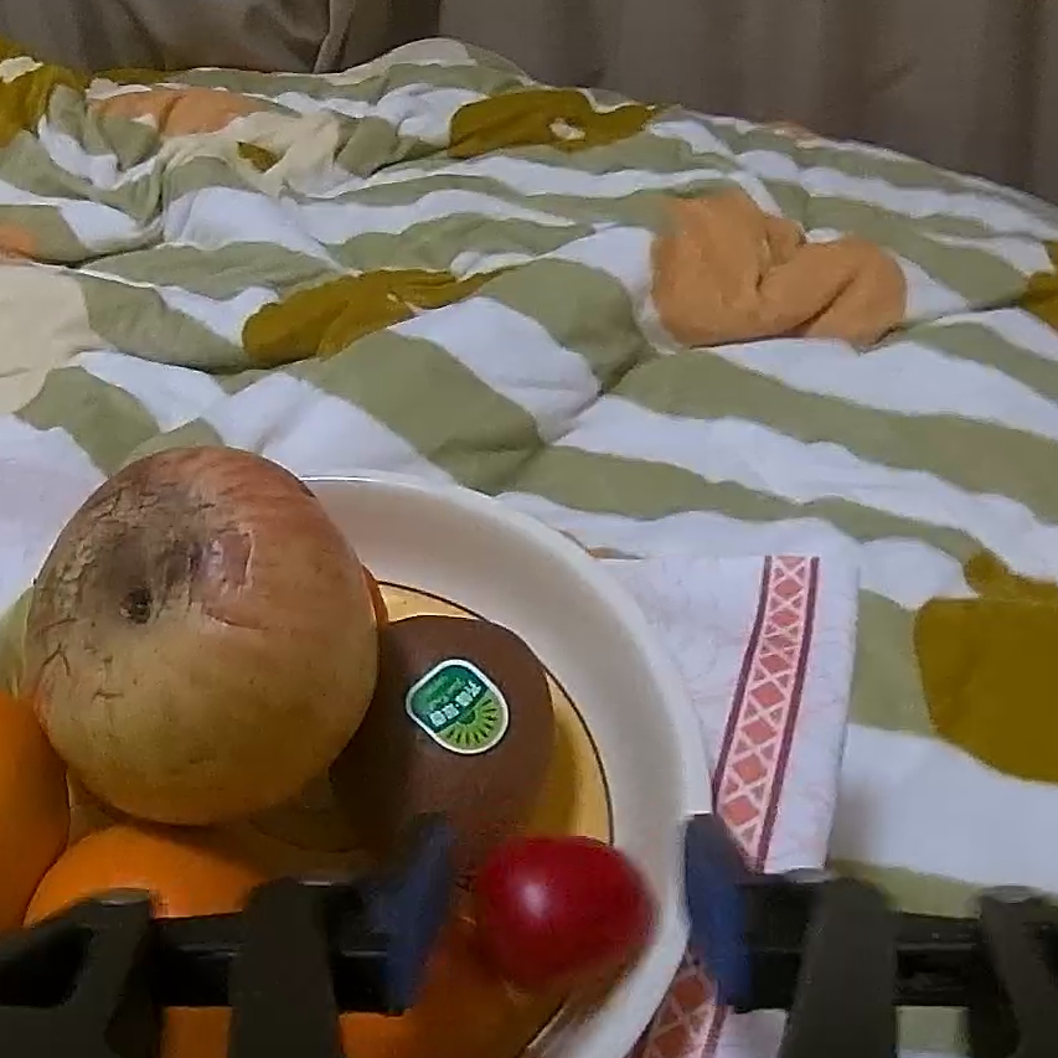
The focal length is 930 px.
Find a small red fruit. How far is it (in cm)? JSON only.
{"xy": [566, 909], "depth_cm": 14.7}
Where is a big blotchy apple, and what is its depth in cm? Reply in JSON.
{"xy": [206, 636], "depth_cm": 14.7}
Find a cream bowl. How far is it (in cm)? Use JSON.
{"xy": [646, 649], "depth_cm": 21.7}
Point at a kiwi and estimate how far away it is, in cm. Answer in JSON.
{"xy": [460, 723], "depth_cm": 19.1}
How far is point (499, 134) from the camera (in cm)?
94.4
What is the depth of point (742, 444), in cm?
62.0
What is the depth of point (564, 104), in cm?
100.7
